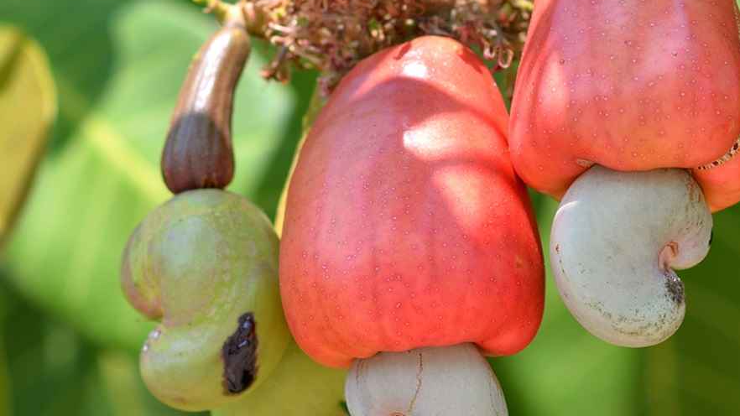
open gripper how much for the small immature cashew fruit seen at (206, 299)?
2.7 centimeters
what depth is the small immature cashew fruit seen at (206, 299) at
32.3 centimeters
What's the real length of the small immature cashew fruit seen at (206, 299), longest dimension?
4.0 centimeters
